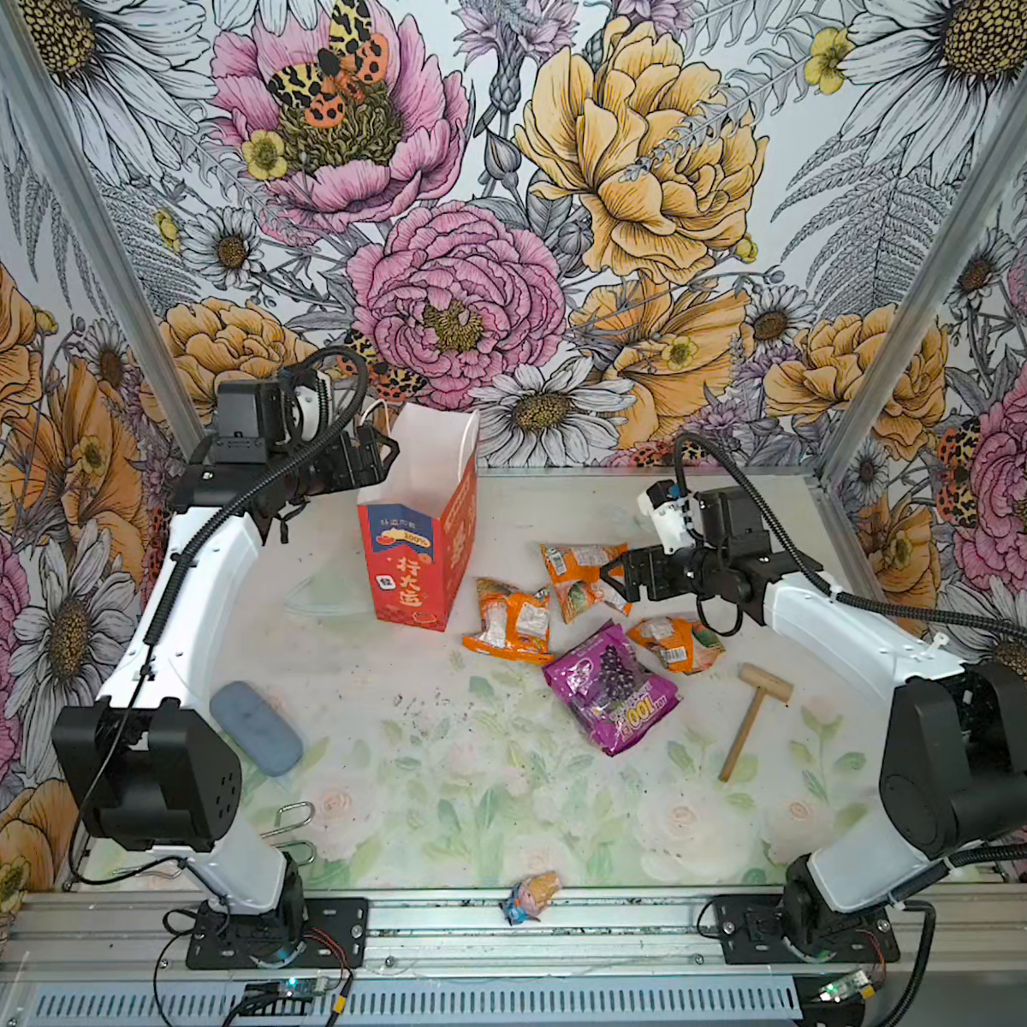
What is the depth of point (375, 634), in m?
1.012
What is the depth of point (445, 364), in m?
1.092
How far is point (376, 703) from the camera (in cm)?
94.8
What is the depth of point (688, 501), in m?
0.805
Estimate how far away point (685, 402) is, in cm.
116.3
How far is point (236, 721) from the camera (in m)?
0.897
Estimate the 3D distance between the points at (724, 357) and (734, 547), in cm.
50.1
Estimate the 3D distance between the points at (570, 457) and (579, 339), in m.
0.261
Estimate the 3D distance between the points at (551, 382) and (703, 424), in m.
0.301
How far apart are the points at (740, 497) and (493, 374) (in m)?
0.531
